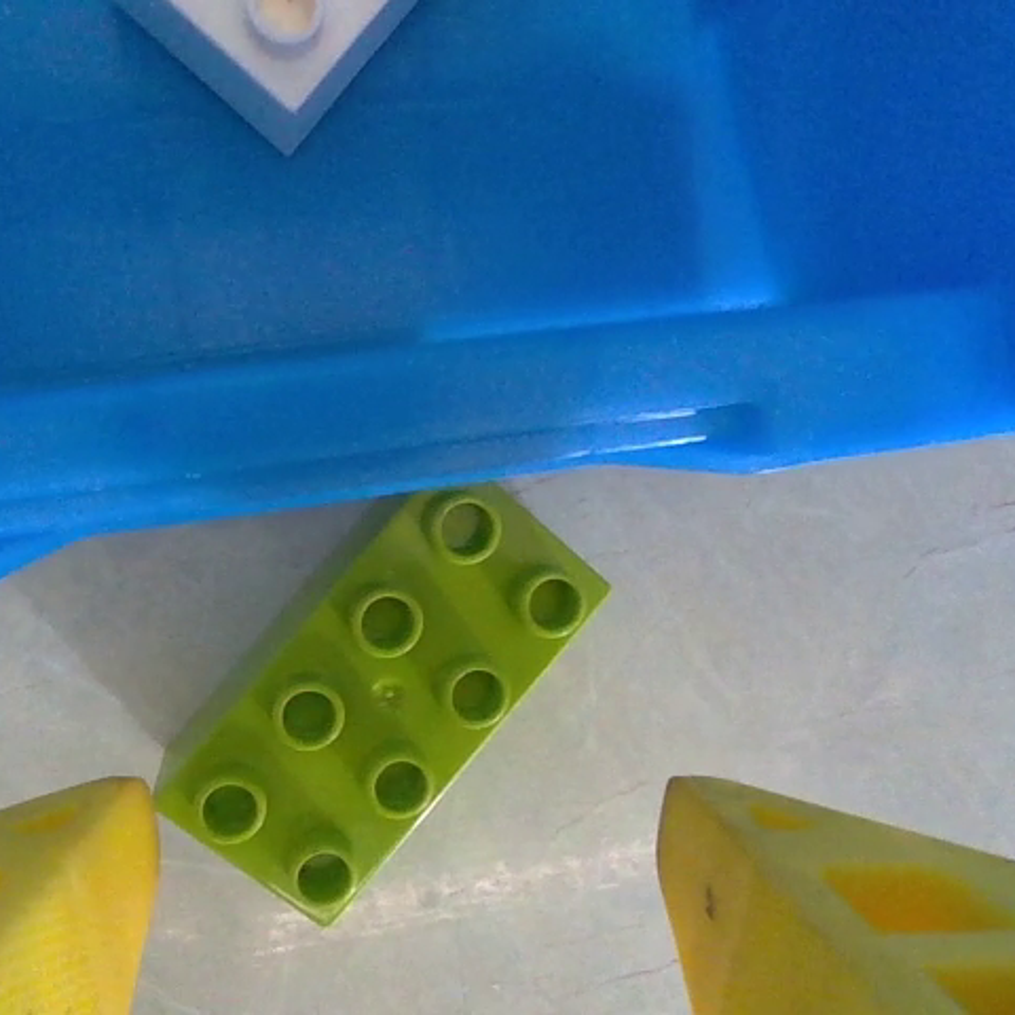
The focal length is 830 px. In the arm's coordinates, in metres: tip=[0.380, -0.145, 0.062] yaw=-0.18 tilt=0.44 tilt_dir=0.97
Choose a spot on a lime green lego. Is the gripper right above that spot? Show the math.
Lime green lego: at (388, 698)
Spot straight below the gripper: (378, 762)
Gap right in the image ≈ 0.002 m
Gap up in the image ≈ 0.008 m
Image right, in the arm's axes = (cos(yaw), sin(yaw)) = (cos(-0.18), sin(-0.18)) = (0.984, -0.179)
Image up, in the arm's axes = (-sin(yaw), cos(yaw)) = (0.179, 0.984)
Move = gap right * image right + gap up * image up = 0.002 * (0.984, -0.179) + 0.008 * (0.179, 0.984) = (0.003, 0.008) m
New position = tip + move = (0.380, -0.145) + (0.003, 0.008) = (0.383, -0.137) m
Length of the move = sqrt(0.003^2 + 0.008^2) = 0.009 m
Lined up (within 0.02 m)? 0.009 < 0.02, so yes
